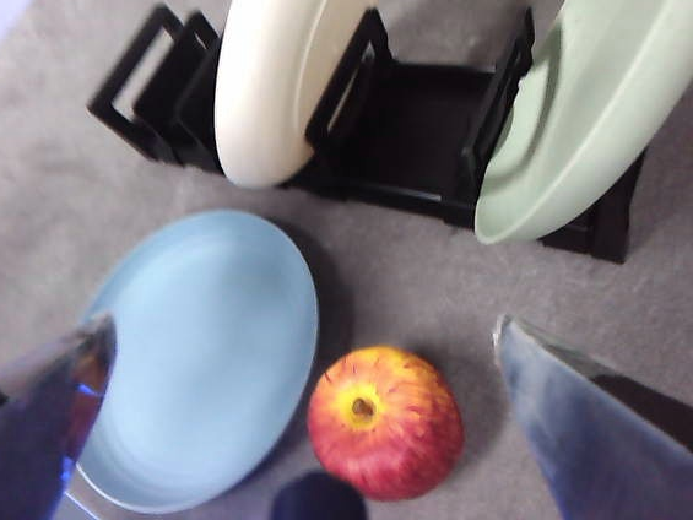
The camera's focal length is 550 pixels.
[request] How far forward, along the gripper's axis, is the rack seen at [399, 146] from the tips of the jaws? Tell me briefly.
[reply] The approach-axis offset between the TCP and the rack seen at [399, 146] is 10.7 in.
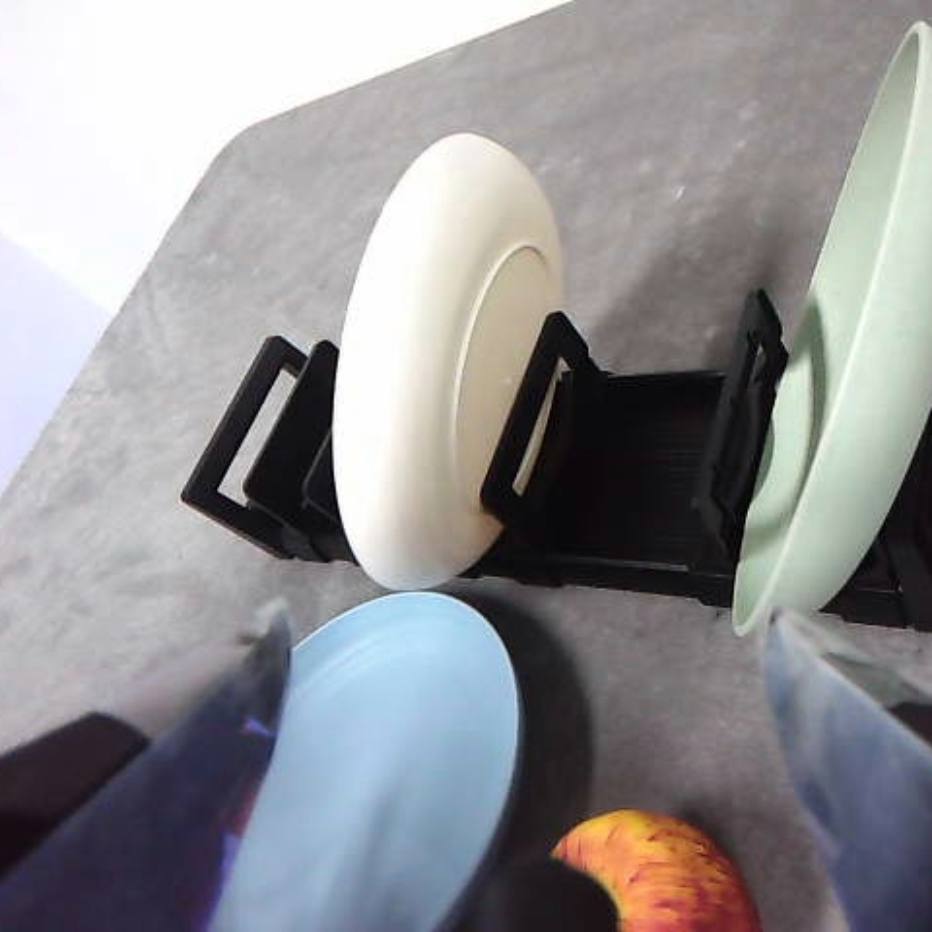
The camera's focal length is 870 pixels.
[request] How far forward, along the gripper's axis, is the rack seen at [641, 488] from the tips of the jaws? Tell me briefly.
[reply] The approach-axis offset between the TCP and the rack seen at [641, 488] is 10.9 in.
